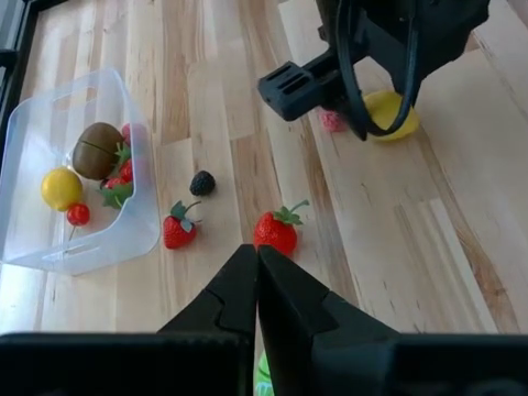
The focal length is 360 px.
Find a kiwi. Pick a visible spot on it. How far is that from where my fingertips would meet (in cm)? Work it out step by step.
Where the fingertips would meet: pixel (262, 264), depth ≈ 11.0 cm
Kiwi: pixel (96, 158), depth ≈ 38.9 cm
Ahead = object depth - fingertip depth = 38.9 - 11.0 = 27.9 cm
Right of the fingertips ≈ -15.6 cm
Down from the fingertips ≈ -6.6 cm
Total distance = √(ahead² + right² + down²) = √(27.9² + (-15.6)² + (-6.6)²) = 32.6 cm
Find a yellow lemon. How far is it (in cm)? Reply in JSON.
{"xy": [384, 100], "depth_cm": 33.3}
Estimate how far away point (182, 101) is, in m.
0.435
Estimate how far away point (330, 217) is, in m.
0.320
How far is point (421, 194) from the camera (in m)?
0.304
